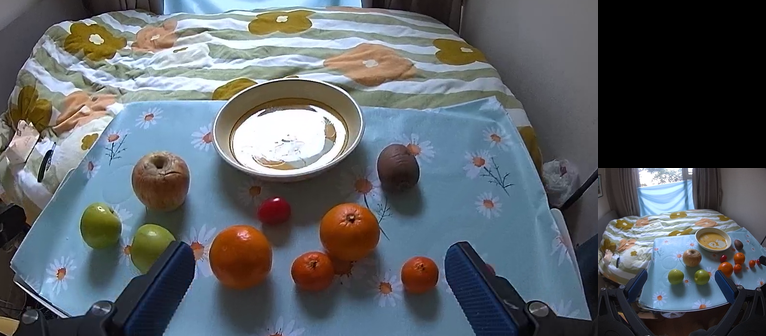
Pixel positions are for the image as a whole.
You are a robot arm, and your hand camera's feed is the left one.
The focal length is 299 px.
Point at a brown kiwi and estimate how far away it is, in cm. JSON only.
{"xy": [397, 168], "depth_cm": 32.8}
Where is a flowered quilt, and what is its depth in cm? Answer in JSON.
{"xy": [269, 48], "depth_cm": 98.5}
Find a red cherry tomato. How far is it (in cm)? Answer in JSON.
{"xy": [274, 210], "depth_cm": 30.3}
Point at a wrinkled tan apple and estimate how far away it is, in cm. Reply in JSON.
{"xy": [161, 180], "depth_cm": 28.7}
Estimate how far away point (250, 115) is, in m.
0.433
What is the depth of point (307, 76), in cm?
82.6
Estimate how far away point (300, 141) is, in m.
0.396
